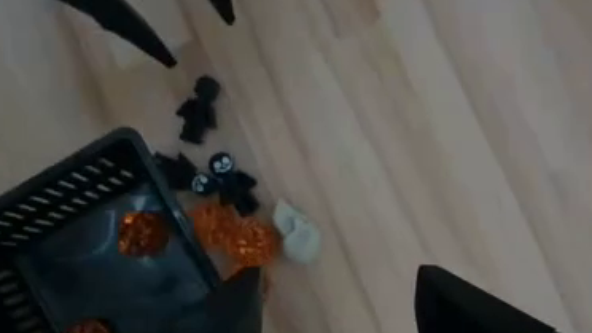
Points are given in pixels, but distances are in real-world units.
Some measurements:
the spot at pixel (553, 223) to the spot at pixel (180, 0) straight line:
231mm
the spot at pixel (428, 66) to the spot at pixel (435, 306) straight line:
209mm
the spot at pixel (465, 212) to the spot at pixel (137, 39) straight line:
182mm
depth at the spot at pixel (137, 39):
204mm
